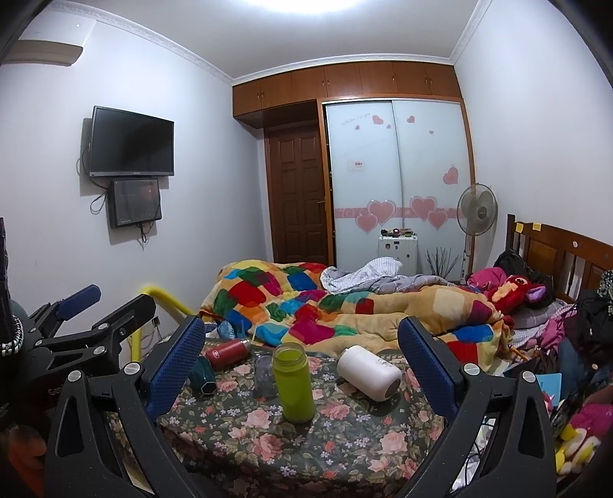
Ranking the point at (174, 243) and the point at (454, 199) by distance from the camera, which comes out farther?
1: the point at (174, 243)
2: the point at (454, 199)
2
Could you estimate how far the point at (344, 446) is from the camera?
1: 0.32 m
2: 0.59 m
1
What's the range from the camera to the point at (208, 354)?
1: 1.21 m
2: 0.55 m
2
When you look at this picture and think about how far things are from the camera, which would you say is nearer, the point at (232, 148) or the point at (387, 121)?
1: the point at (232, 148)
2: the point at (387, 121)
2
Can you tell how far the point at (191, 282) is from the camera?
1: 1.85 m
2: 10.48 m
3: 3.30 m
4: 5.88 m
1
